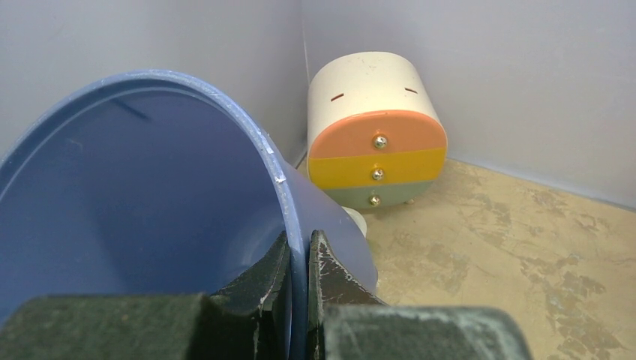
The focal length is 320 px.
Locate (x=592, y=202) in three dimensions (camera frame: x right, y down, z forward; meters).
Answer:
(0.530, 0.037, 0.625)

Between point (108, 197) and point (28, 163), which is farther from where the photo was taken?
point (108, 197)

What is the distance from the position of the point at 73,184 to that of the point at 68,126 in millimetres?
47

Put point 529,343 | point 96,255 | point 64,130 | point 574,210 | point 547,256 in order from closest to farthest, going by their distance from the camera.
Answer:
point 64,130, point 96,255, point 529,343, point 547,256, point 574,210

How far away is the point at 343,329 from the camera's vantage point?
33 millimetres

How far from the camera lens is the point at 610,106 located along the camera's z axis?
1.694ft

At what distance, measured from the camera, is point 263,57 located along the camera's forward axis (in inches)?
22.50

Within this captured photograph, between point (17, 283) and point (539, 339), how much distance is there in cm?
63.3

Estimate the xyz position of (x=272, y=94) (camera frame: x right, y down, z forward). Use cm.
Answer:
(-9.7, -17.4, 63.2)

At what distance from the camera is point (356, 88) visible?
19.59 inches

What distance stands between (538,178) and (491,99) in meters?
0.207

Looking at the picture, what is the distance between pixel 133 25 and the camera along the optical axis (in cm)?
34.4

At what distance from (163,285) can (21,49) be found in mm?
228

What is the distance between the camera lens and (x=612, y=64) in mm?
476

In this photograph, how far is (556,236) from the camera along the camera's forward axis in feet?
1.932

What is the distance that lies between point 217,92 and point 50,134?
139 millimetres

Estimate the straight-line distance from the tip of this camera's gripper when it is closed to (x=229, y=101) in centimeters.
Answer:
7.1

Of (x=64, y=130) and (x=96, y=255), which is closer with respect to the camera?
(x=64, y=130)

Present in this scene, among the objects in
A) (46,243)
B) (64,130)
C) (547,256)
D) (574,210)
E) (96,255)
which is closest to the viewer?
(64,130)

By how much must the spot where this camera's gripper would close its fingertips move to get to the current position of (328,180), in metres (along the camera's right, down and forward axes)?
(0.017, -0.029, 0.409)

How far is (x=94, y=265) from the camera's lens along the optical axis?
0.254 m

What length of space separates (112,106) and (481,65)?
1.859ft

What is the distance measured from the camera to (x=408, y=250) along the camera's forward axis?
0.596m

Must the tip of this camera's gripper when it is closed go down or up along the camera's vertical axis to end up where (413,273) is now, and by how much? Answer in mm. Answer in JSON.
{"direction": "down", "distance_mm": 135}

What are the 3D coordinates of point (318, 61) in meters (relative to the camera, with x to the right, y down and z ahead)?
(-0.009, -0.266, 0.703)

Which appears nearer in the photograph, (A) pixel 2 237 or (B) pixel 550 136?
(A) pixel 2 237

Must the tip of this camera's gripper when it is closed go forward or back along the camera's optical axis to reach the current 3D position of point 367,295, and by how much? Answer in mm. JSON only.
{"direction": "back", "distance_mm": 67}
